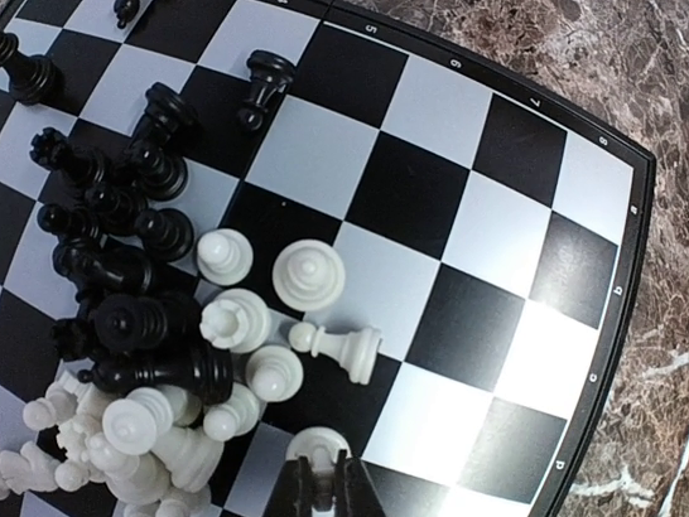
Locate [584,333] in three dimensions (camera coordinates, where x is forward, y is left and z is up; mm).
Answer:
(130, -81, -25)

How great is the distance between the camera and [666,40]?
17.3 cm

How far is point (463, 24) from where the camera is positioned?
0.158m

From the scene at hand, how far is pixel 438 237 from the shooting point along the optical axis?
129mm

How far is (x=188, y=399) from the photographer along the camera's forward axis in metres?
0.104

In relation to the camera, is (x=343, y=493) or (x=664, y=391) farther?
(x=664, y=391)

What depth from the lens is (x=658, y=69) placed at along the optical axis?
0.169 meters

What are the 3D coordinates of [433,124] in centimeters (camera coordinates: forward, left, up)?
(13.3, -2.9, 4.3)

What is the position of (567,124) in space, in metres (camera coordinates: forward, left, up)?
(0.139, -0.082, 0.048)

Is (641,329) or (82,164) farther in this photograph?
(641,329)

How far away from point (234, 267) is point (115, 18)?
0.107 m

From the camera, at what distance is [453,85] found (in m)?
0.136

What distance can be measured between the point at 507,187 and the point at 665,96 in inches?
5.05

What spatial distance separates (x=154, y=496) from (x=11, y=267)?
0.284ft

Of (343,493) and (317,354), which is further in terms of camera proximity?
(317,354)

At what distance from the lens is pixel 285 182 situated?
12.6 centimetres

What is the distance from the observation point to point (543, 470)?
0.404ft

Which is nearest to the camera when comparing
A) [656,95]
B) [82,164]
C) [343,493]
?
[343,493]

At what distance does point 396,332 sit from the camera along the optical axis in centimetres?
12.4

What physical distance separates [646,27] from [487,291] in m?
0.186

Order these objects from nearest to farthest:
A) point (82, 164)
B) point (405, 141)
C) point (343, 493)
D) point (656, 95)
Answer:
point (343, 493), point (82, 164), point (405, 141), point (656, 95)

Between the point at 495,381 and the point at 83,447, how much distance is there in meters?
0.117

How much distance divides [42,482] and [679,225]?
26.9cm
